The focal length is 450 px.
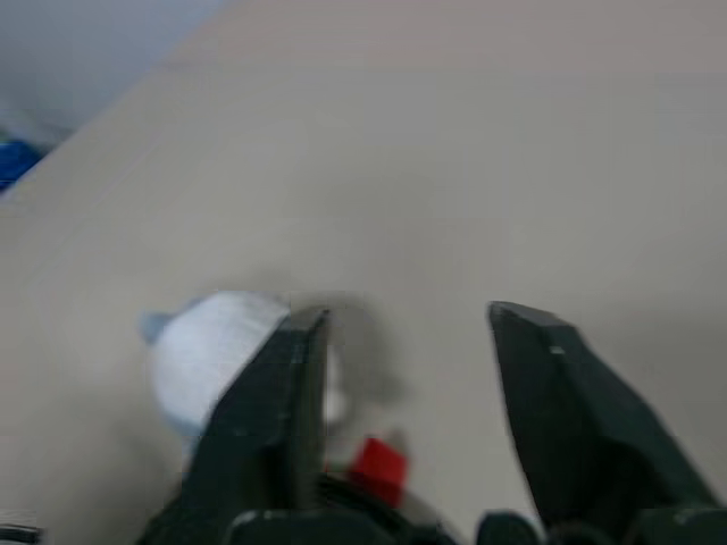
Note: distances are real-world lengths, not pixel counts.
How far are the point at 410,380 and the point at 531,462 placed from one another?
126mm

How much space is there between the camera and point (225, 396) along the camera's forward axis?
6.6cm

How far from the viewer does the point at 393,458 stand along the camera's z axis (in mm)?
185

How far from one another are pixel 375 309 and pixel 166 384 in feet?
0.339

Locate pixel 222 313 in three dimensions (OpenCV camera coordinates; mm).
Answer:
(-61, 19, 202)

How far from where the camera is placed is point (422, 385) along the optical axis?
0.647 feet

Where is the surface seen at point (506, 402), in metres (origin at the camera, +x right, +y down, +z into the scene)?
(0.029, 0.026, 0.088)

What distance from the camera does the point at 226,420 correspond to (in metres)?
0.062

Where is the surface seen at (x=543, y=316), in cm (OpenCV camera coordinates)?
(3.6, 0.9, 8.7)

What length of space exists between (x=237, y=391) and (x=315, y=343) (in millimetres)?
17

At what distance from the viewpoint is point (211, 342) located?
194 mm

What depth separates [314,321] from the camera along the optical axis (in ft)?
0.280

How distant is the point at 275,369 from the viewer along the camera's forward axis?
70 mm

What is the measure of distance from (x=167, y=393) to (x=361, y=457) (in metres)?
0.089

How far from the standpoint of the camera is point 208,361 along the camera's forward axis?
0.622 feet

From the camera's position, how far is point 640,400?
0.216 feet
